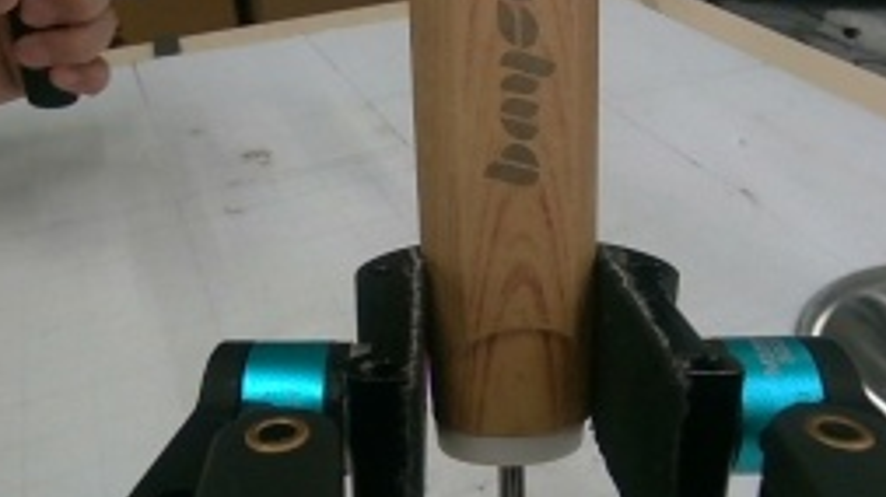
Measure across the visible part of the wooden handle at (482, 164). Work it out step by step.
Actual size ≈ 2.2 cm
Endpoints: (418, 164), (593, 164)
Size in the image = 593 − 418 = 175 px
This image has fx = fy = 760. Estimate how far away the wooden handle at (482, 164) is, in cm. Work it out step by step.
Depth = focal length × actual size / size in the image = 760 × 2.2 / 175 = 9.6 cm
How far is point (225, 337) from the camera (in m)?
0.296
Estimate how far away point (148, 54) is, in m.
0.569
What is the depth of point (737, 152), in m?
0.402
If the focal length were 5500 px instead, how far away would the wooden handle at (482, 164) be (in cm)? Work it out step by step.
Depth = focal length × actual size / size in the image = 5500 × 2.2 / 175 = 69.1 cm
